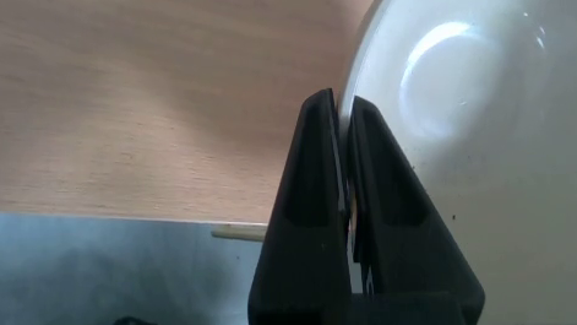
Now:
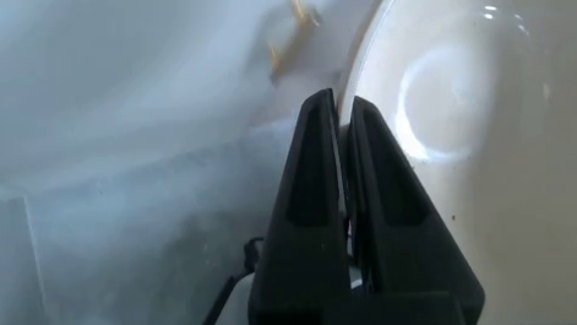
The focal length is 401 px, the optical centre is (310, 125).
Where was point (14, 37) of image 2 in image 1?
out of view
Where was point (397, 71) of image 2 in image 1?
moved
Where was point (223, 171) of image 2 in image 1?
[124, 228]
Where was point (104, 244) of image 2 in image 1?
out of view
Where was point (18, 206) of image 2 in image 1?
out of view
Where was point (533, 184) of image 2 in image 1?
out of view
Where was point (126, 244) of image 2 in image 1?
out of view
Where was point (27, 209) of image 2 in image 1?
out of view
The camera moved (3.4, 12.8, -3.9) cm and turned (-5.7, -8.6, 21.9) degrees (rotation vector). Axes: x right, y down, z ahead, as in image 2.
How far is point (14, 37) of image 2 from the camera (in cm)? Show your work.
Same point in image 1: out of view, so can't triangulate
Depth by eye ≈ 21.6 cm
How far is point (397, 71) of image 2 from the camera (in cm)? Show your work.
Same point in image 1: it moved, so can't triangulate
Depth by eye ≈ 15.1 cm
